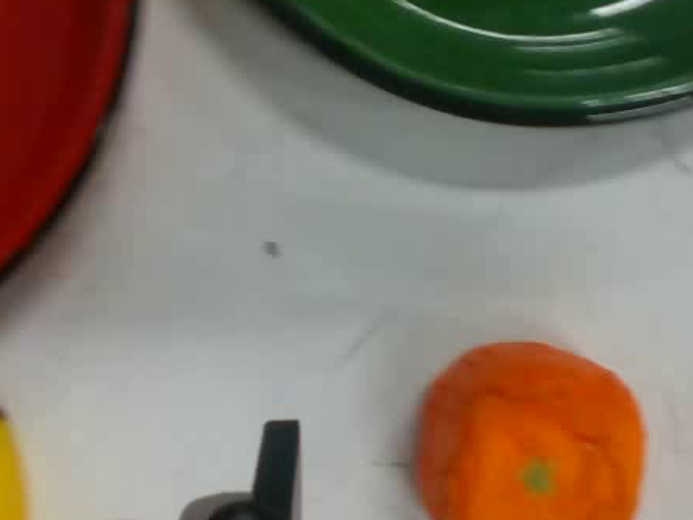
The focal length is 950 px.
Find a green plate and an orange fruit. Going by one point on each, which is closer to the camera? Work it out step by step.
Green plate: pixel (536, 11), depth ≈ 28.4 cm
Orange fruit: pixel (531, 454), depth ≈ 23.7 cm
Comparison: 23.7 < 28.4
Closer to the camera: orange fruit
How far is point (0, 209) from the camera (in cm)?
28.2
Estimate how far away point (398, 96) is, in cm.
27.0
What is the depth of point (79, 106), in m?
0.27
